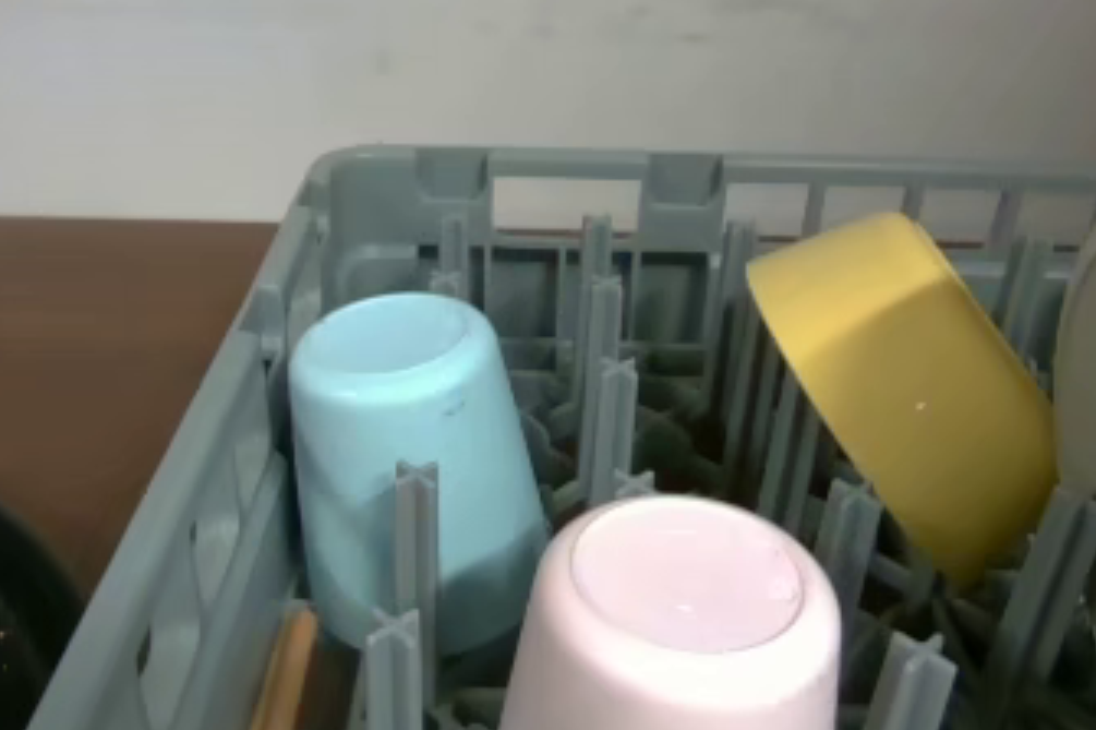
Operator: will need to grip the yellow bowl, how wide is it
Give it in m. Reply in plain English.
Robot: For the yellow bowl, the width is 0.050 m.
